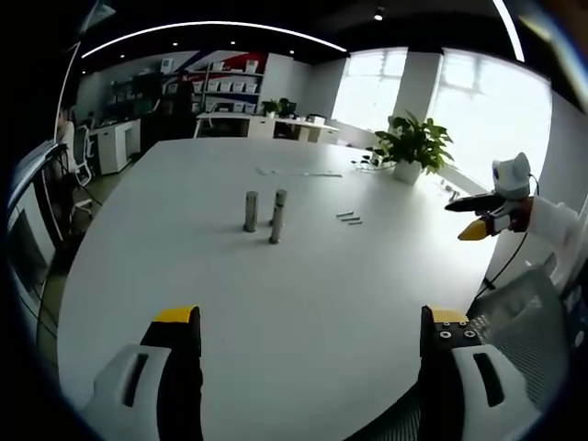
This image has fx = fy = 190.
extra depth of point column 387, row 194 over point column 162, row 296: 45.4 centimeters
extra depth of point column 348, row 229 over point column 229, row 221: 6.1 centimeters
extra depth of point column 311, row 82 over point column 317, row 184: 382.6 centimeters
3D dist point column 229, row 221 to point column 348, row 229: 22.8 centimeters
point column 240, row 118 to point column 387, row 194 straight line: 293.0 centimeters
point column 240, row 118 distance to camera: 268.3 centimeters
